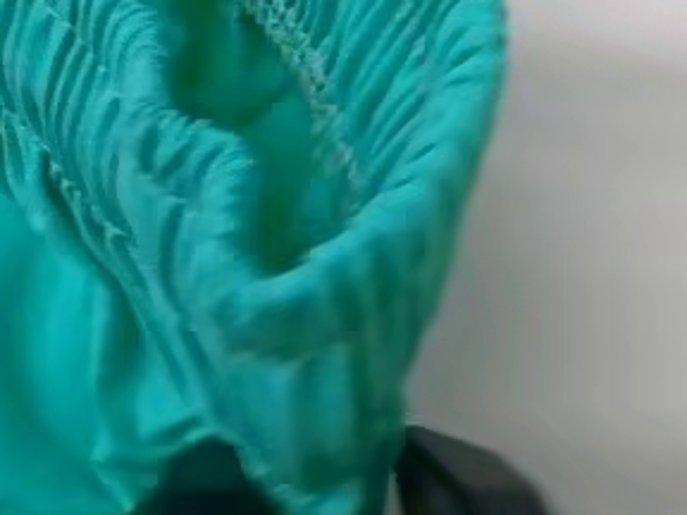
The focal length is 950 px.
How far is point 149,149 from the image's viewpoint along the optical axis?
82mm

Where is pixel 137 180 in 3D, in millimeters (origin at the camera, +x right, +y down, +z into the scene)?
(-18, -7, 82)

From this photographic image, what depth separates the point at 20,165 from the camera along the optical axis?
12.1cm

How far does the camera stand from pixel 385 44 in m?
0.10

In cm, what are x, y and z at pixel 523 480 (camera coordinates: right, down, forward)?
(1.5, 1.8, 7.8)

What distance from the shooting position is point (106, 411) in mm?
108

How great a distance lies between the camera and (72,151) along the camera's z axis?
104 millimetres

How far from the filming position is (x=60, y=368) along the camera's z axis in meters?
0.12

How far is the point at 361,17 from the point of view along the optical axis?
103 mm

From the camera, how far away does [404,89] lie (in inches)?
3.66

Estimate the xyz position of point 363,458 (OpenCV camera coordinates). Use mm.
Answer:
(2, 17, 77)

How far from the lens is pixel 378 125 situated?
9.7cm
